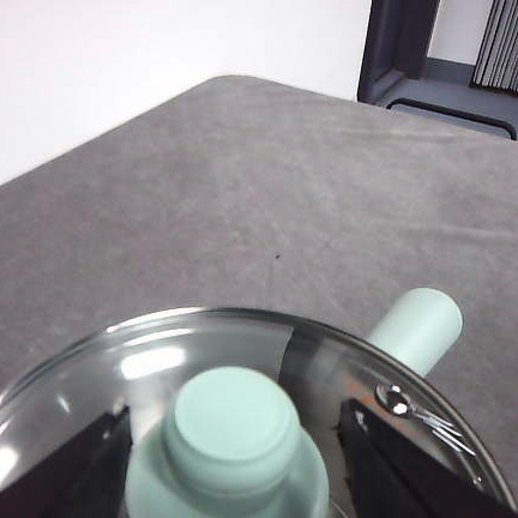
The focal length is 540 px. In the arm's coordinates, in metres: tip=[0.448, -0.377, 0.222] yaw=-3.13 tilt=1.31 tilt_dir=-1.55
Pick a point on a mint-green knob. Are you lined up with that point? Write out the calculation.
Mint-green knob: at (229, 433)
Where the gripper would land if lowered vertically: (239, 418)
Gap right in the image ≈ -0.002 m
Gap up in the image ≈ -0.005 m
Image right, in the arm's axes = (cos(yaw), sin(yaw)) = (cos(-3.13), sin(-3.13)) = (-1.000, -0.012)
Image up, in the arm's axes = (-sin(yaw), cos(yaw)) = (0.012, -1.000)
Move = gap right × image right + gap up × image up = -0.002 × (-1.000, -0.012) + (-0.005) × (0.012, -1.000) = (0.002, 0.005) m
New position = tip + move = (0.448, -0.377) + (0.002, 0.005) = (0.450, -0.372) m
Length of the move = √(0.002² + 0.005²) = 0.005 m
Lined up (within 0.02 m)? 0.005 < 0.02, so yes
